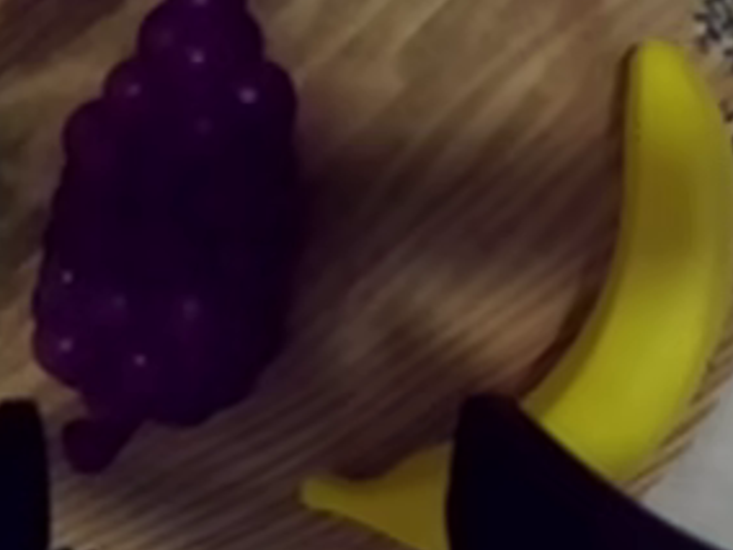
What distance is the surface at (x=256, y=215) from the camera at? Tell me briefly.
Estimated at 23.5 cm.
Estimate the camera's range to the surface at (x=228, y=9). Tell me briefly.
Roughly 23.0 cm.
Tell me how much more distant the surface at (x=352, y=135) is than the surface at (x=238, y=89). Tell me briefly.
4.0 cm more distance.
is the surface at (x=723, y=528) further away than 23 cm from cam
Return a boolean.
True
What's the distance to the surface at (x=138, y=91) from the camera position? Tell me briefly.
It's 22.9 cm away.
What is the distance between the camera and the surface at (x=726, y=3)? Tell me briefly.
Approximately 24.6 cm.
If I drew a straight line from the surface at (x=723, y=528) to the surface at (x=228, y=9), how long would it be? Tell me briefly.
It's about 21.5 cm.
